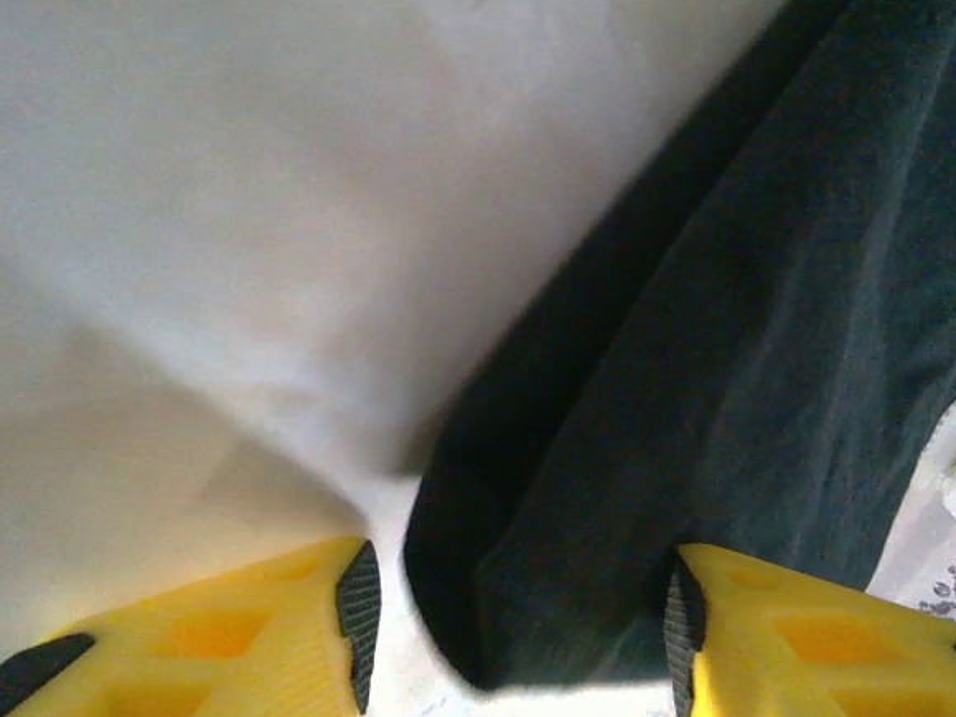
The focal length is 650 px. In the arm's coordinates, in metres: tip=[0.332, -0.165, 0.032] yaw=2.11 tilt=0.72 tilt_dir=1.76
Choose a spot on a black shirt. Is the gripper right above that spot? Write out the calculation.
Black shirt: pixel (791, 267)
Going straight down, the gripper lands at: (522, 573)
Error right in the image ≈ 0.050 m
Error up in the image ≈ 0.033 m
Image right, in the arm's axes = (cos(yaw), sin(yaw)) = (cos(2.11), sin(2.11)) = (-0.513, 0.858)
Image up, in the arm's axes = (-sin(yaw), cos(yaw)) = (-0.858, -0.513)
Move = error right × image right + error up × image up = 0.050 × (-0.513, 0.858) + 0.033 × (-0.858, -0.513) = (-0.054, 0.026) m
Target = tip + move = (0.332, -0.165) + (-0.054, 0.026) = (0.278, -0.139) m
Length of the move = √((-0.054)² + 0.026²) = 0.060 m
Lined up (within 0.02 m)? 0.060 ≥ 0.02, so no
